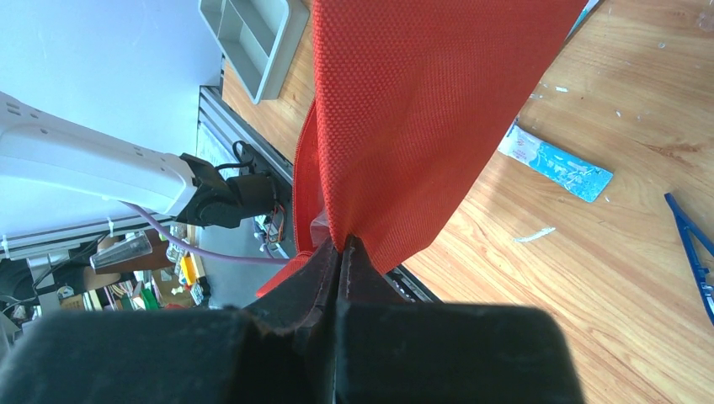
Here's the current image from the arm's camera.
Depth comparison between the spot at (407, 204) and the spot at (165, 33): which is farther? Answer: the spot at (165, 33)
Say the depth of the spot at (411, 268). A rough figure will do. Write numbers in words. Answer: fifteen inches
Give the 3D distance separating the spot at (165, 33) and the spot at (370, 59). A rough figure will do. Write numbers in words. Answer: twenty-six inches
